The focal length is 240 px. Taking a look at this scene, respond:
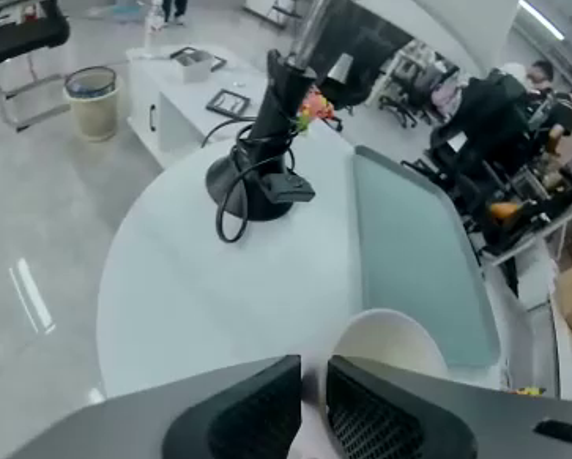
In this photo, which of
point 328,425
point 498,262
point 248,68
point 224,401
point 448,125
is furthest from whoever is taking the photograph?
point 448,125

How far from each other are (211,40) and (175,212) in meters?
3.040

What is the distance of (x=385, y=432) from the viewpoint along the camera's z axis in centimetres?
5.8

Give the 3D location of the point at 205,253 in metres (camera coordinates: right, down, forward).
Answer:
(-0.068, 0.020, 0.199)

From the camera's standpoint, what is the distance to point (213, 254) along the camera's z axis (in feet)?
0.657

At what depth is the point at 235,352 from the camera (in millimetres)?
161

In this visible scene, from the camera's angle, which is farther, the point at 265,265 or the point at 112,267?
the point at 265,265

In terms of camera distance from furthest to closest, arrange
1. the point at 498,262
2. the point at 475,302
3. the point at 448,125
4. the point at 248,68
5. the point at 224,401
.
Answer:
the point at 448,125
the point at 498,262
the point at 248,68
the point at 475,302
the point at 224,401

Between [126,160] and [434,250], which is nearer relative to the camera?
[434,250]

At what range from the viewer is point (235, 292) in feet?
0.616

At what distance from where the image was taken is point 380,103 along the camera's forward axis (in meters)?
2.865

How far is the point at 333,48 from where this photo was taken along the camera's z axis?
1114 millimetres

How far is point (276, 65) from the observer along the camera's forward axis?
152mm

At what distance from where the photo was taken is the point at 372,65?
1156mm

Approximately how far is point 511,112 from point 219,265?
189.5 centimetres

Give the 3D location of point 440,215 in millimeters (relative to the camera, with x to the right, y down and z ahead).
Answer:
(287, -29, 391)

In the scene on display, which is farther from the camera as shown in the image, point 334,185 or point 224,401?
point 334,185

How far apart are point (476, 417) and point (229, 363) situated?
15.3 cm

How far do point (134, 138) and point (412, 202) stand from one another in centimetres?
127.4

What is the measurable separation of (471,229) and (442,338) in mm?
1693

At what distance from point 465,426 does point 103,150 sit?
4.567 ft

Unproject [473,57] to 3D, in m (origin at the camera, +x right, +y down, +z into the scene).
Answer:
(0.071, -0.069, 0.065)

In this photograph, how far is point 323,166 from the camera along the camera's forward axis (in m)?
0.333
